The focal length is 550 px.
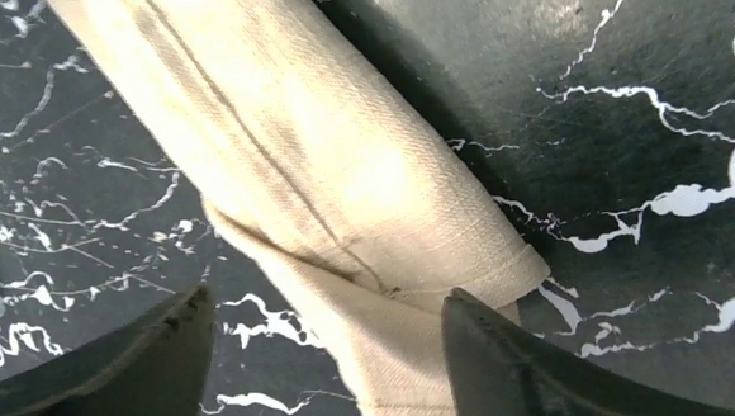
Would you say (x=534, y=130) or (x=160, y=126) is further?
(x=160, y=126)

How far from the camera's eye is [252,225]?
0.192 metres

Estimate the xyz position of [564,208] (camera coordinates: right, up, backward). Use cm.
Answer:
(5.7, 0.0, -16.2)

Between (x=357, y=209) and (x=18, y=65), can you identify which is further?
(x=18, y=65)

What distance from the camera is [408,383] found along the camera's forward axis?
0.179 m

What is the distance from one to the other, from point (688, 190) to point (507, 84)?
0.054 meters

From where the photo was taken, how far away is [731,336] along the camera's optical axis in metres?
0.151

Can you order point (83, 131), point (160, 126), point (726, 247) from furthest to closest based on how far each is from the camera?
1. point (83, 131)
2. point (160, 126)
3. point (726, 247)

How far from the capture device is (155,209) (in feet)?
0.835

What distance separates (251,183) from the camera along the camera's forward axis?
184mm

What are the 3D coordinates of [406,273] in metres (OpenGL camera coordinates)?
(0.012, -0.021, -0.179)

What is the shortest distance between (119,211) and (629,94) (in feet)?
0.754

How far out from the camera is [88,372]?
8.2cm

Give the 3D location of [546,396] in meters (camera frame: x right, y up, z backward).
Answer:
(0.026, -0.027, -0.079)

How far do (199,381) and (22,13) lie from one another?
0.732 feet

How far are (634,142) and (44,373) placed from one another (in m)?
0.144

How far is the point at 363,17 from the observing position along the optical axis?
0.173 m

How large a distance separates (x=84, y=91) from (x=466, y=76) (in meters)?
0.186

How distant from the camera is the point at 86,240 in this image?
29.3cm

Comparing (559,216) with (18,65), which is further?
(18,65)

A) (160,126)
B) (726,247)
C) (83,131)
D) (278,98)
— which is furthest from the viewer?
(83,131)

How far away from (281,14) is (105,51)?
76 millimetres

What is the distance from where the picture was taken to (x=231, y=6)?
166 millimetres
